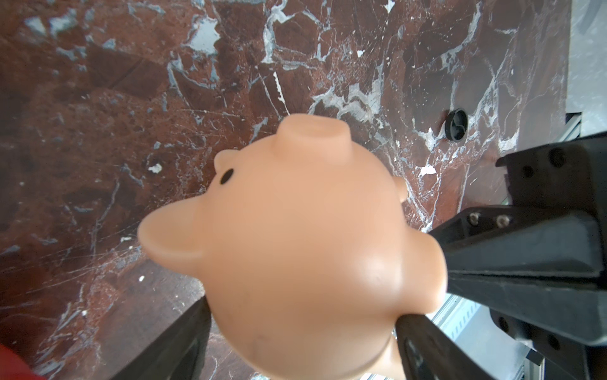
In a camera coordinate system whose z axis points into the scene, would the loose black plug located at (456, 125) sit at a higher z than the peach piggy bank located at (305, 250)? Yes
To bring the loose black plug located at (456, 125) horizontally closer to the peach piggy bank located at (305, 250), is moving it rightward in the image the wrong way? Yes
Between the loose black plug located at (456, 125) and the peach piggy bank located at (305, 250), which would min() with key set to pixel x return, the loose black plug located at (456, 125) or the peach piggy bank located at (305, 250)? The peach piggy bank
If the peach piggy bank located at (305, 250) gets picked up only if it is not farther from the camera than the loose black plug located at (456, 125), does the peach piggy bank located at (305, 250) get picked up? Yes
